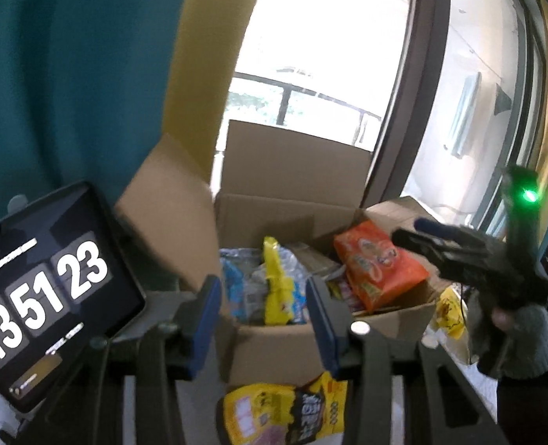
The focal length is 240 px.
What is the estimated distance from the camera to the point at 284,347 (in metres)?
0.171

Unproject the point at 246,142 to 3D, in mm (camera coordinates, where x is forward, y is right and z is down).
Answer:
(339, -40, -118)

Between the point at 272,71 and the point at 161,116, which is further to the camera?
the point at 272,71

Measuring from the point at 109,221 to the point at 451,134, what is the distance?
6.406 ft

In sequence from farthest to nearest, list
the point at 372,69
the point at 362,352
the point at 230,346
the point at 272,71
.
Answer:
the point at 372,69 > the point at 272,71 > the point at 230,346 > the point at 362,352

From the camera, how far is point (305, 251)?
394 mm

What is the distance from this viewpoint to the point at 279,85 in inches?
62.32

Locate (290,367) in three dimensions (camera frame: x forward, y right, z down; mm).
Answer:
(179, 15, 124)

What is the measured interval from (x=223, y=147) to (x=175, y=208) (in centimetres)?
18.3

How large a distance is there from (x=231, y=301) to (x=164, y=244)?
0.120m

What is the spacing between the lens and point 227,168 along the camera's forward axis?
0.344 metres

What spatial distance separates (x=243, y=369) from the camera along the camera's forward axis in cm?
16.5

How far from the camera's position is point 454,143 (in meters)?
1.238

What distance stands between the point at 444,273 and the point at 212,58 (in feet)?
0.979

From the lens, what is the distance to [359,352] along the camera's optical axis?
0.069m

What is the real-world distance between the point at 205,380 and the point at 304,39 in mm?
2062

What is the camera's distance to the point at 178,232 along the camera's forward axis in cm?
16.6

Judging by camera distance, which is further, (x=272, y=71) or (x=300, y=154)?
(x=272, y=71)

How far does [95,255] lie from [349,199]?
1.335 ft

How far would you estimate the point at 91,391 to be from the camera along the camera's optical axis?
1.52 inches

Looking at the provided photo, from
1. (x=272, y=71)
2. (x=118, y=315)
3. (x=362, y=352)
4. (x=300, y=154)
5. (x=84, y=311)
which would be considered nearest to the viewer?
(x=362, y=352)

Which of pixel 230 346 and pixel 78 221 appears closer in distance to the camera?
pixel 230 346

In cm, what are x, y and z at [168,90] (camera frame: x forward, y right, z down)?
(20.4, -10.7, -13.7)
